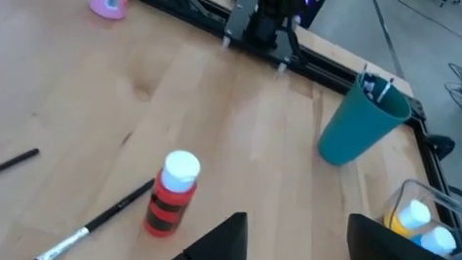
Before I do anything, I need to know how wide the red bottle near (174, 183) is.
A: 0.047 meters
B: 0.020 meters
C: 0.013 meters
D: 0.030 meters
D: 0.030 meters

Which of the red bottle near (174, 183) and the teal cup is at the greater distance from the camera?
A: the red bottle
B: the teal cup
B: the teal cup

